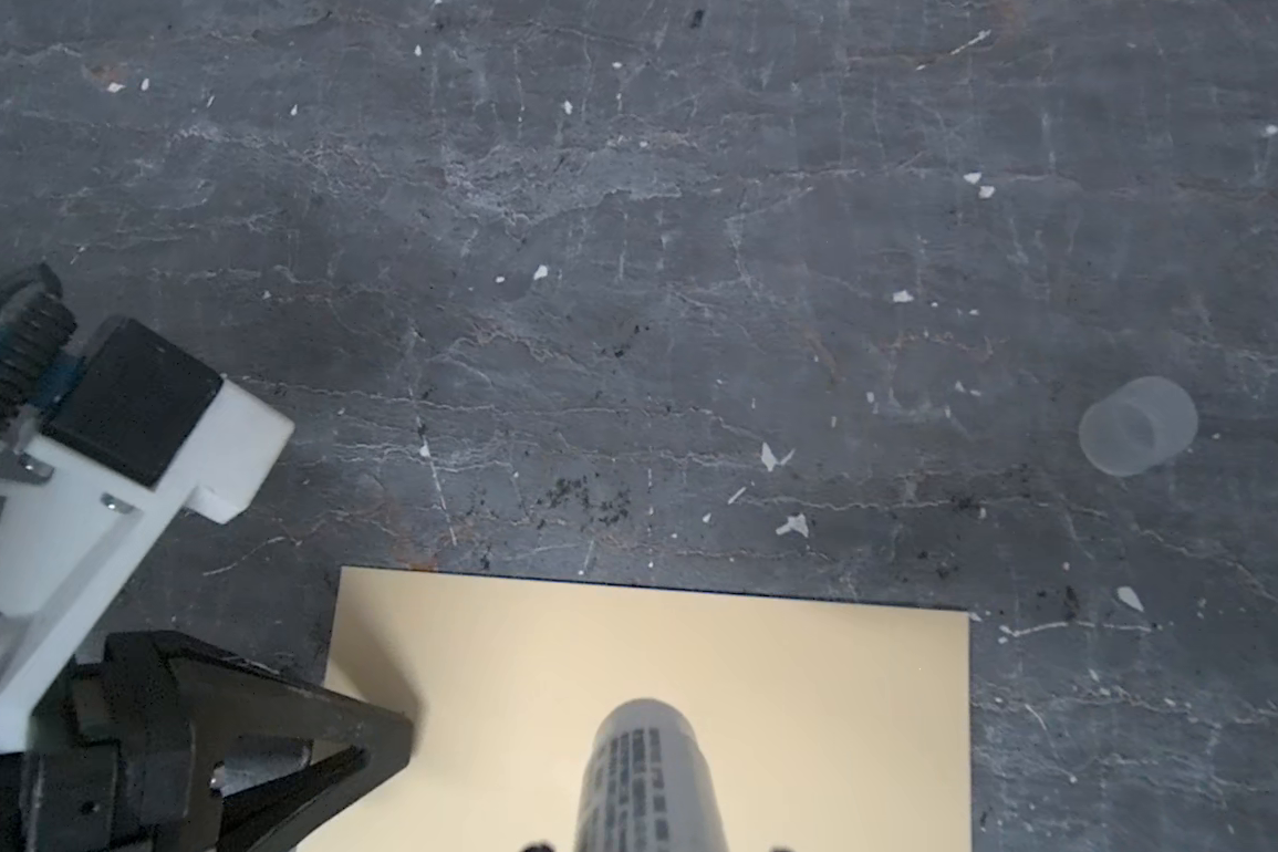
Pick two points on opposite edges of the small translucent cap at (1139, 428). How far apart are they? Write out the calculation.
True span: about 2.8 cm
Opposite edges: (1114, 391), (1163, 464)
Apparent span = sqrt((1163 - 1114)^2 + (464 - 391)^2) = 88 px
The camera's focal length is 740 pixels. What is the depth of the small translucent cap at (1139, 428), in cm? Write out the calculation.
Distance from the camera = focal length * true span / apparent span = 740 * 2.8 / 88 = 23.5 cm
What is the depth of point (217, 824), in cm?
19.8
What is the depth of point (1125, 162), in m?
0.280
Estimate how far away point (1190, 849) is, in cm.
22.8
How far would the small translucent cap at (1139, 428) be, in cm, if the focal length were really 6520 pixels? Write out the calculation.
Distance from the camera = focal length * true span / apparent span = 6520 * 2.8 / 88 = 207.5 cm
